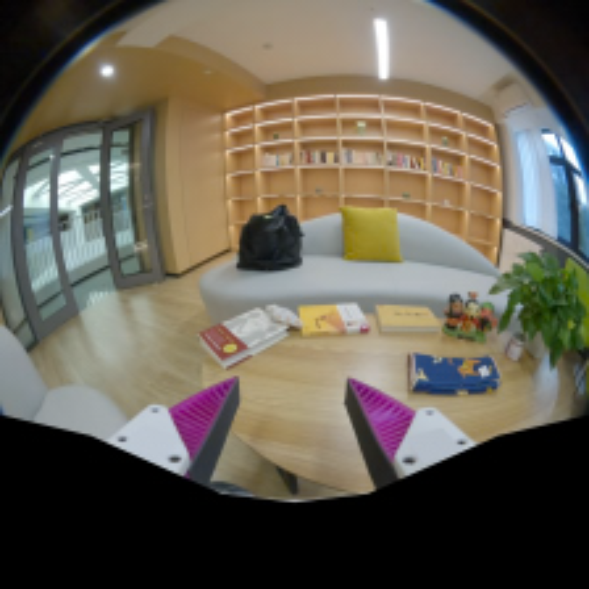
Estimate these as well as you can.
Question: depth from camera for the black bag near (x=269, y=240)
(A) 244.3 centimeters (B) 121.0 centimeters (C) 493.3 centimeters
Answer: B

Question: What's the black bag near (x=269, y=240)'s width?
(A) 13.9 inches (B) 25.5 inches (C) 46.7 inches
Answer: A

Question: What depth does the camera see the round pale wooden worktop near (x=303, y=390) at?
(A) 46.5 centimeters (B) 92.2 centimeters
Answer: A

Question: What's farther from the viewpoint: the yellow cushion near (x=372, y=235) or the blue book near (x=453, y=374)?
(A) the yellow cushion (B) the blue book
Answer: A

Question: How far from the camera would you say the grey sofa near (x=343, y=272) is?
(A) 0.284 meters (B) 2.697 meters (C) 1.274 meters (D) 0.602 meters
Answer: C

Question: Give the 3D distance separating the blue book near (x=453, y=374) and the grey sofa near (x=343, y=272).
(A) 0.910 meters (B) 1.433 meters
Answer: A

